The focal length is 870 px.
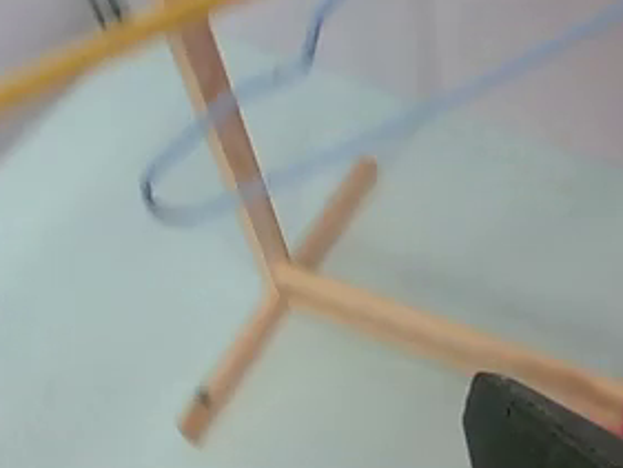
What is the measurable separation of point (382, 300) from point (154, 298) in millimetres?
199

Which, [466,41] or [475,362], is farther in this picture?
[466,41]

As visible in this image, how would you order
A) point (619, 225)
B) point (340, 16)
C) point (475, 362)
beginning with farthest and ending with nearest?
point (340, 16) > point (619, 225) > point (475, 362)

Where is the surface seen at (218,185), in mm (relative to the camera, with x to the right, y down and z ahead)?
(-83, -42, 767)

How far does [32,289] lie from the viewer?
0.731m

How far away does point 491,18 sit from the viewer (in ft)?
2.173

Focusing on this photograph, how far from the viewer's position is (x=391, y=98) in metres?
0.798

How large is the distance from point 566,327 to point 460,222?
12.2 cm

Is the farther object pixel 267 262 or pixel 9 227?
pixel 9 227

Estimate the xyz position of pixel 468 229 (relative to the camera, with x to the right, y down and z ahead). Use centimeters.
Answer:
(12.0, -0.3, 68.9)

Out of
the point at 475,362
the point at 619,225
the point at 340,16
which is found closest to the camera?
the point at 475,362

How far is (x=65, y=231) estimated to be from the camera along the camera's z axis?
0.767 m

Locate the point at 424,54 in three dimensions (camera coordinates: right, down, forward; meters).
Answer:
(0.091, -0.146, 0.733)

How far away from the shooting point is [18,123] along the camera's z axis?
0.914 m

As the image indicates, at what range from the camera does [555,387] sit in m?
0.565

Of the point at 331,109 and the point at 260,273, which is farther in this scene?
the point at 331,109

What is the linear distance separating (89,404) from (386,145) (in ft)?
1.090

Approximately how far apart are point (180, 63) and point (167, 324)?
266 millimetres

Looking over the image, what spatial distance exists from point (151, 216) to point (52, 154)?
5.99 inches

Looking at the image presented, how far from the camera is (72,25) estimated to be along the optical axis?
93.8cm

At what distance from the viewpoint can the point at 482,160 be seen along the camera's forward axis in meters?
0.731

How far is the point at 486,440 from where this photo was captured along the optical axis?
0.463 feet

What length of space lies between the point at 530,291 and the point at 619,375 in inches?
3.44
